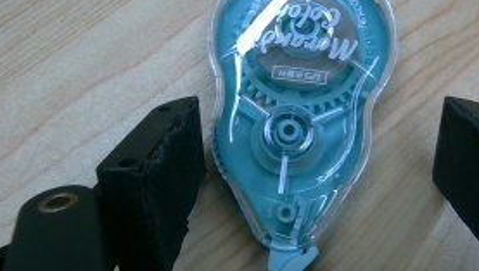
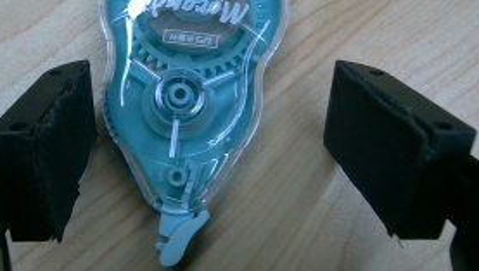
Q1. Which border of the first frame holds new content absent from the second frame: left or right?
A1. left

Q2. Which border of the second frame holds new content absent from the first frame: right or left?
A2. right

